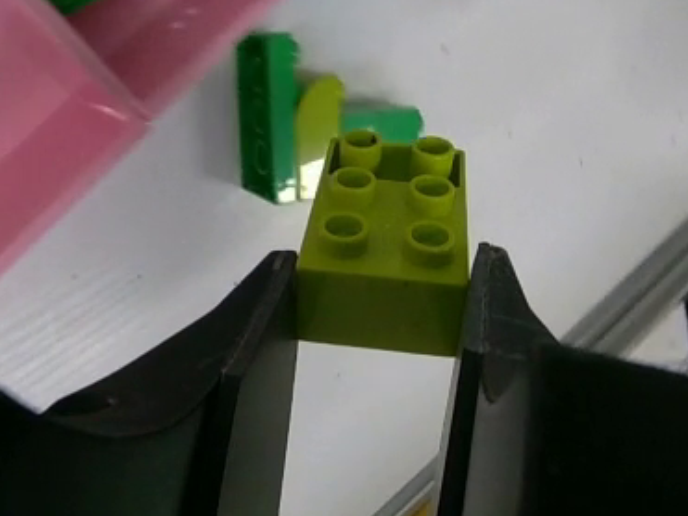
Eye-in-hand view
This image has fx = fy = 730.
The image puts the surface at (171,129) at a depth of 0.276 m.
Out of the surface at (76,167) and the surface at (579,164), the one further from the camera is the surface at (579,164).
The distance from the camera to the surface at (305,301) is 0.136 m.
The estimated depth of the surface at (347,474) from the camera is 0.373 m.
The distance from the camera to the surface at (260,242) is 0.310 m.
The distance from the camera to the surface at (292,361) comes out to 0.135 m.
